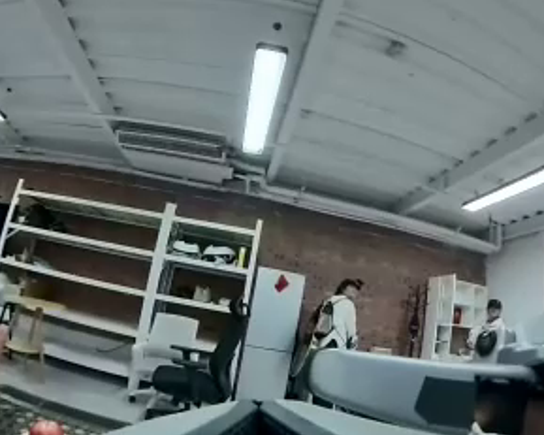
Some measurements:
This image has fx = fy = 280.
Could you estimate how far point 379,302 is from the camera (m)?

That's 3.849 m.

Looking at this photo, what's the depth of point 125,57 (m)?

That's 2.271 m.

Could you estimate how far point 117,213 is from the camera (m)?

It's about 3.203 m away.

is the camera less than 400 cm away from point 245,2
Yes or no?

Yes

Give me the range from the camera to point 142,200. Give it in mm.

It's about 3755 mm away.

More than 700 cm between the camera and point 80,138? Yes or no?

No

